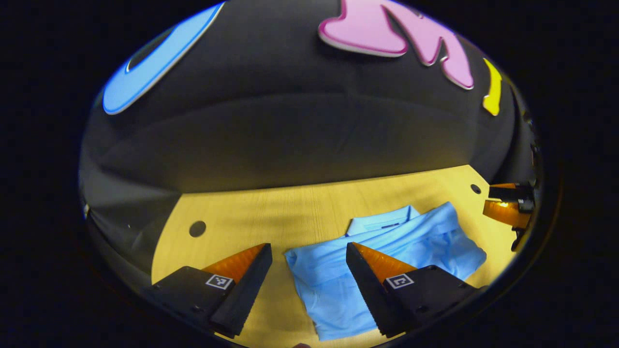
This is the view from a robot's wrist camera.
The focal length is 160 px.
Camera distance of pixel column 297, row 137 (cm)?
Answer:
Roughly 23.1 centimeters.
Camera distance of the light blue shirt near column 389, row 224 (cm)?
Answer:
Roughly 27.6 centimeters.
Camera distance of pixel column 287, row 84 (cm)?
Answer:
Roughly 15.3 centimeters.
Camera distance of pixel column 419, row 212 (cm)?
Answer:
Roughly 29.2 centimeters.
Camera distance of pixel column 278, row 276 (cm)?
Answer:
Roughly 21.4 centimeters.
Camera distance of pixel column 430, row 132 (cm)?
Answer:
Roughly 23.7 centimeters.
